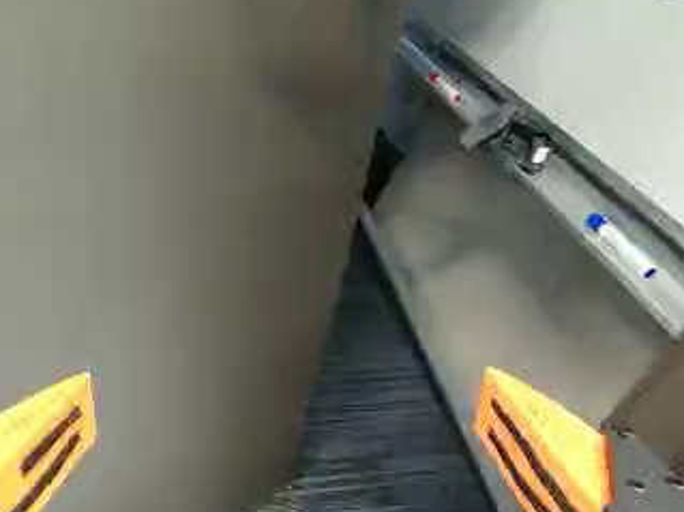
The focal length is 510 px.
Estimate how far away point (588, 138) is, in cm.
74.9
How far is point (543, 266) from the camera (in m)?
0.933
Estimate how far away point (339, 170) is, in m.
0.553
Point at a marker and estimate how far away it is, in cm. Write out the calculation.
Position in the image: (622, 247)
Opposite edges: (589, 216), (651, 278)
Size in the image = √((651 - 589)² + (278 - 216)²) = 88 px
Physical size ≈ 12.0 cm
Depth = focal length · physical size / size in the image = 510 · 12.0 / 88 = 69.5 cm
